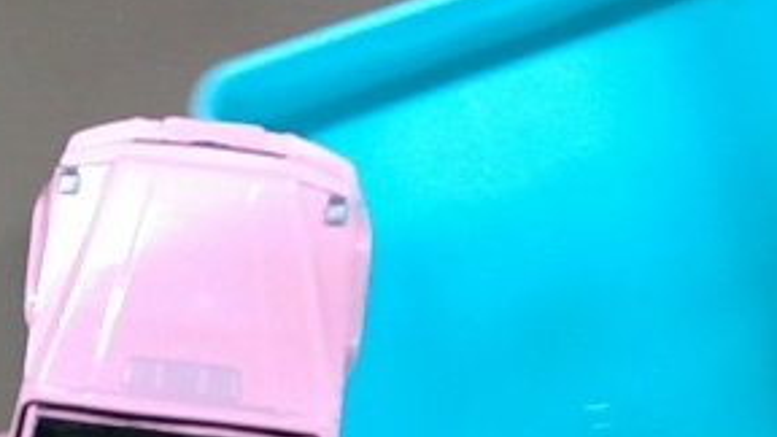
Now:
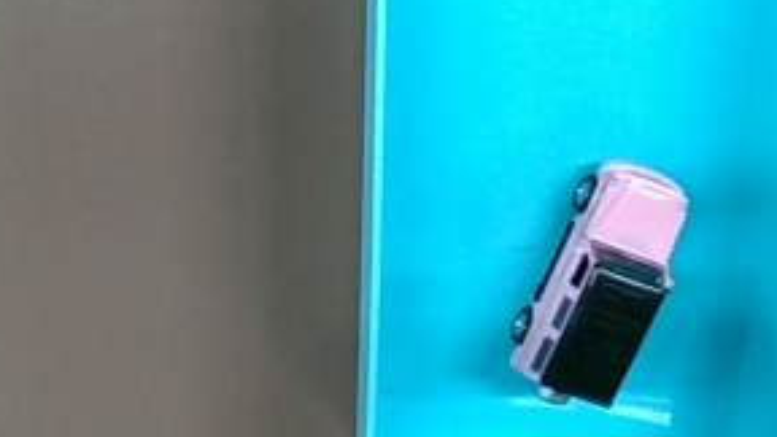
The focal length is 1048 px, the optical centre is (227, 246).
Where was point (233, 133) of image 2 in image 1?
out of view
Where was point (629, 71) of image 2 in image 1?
[590, 225]
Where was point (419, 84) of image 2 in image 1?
hidden
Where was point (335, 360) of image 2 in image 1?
out of view
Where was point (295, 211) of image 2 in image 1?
out of view
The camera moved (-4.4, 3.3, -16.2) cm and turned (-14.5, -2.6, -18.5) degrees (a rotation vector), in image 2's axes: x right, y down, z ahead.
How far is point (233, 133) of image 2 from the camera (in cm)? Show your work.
Match in image 1: out of view, so can't triangulate
Estimated depth ≈ 53.4 cm
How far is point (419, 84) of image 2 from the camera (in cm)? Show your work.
Match in image 1: hidden, so can't triangulate
Estimated depth ≈ 52.7 cm
